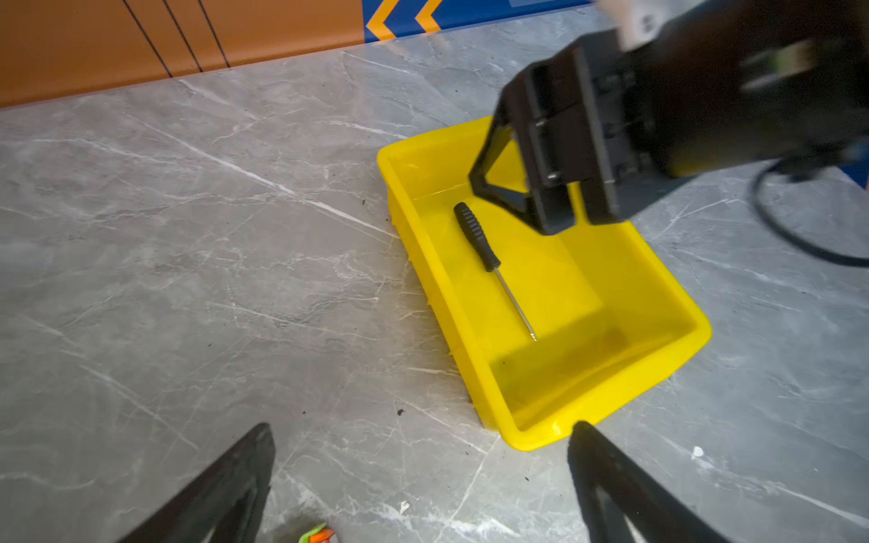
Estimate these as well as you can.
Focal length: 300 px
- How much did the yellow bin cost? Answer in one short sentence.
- I can't tell its price from the photo.
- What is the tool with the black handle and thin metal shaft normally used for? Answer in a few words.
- Turning screws.
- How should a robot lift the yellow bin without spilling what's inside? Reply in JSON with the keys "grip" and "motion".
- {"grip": "hold the rim or sides firmly", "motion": "lift slowly and keep it level"}
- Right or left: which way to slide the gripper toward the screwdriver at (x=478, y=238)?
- Right
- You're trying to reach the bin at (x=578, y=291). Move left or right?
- Right
